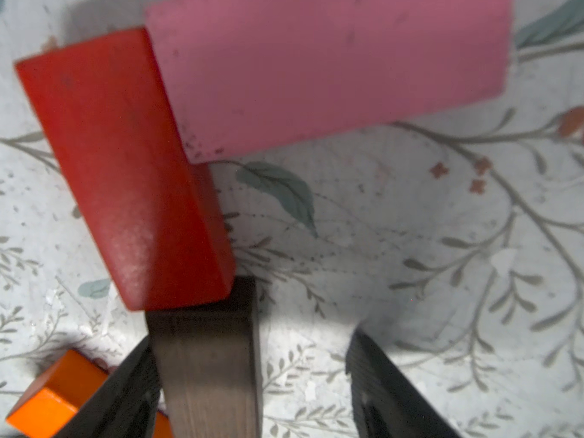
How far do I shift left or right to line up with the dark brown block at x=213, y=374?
1.4 centimeters left
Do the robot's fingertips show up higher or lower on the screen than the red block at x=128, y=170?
Lower
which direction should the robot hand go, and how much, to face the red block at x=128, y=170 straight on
2.9 centimeters left and 6.3 centimeters up
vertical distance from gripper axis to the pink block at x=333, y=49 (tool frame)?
8.5 centimeters up
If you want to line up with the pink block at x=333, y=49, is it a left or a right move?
Right
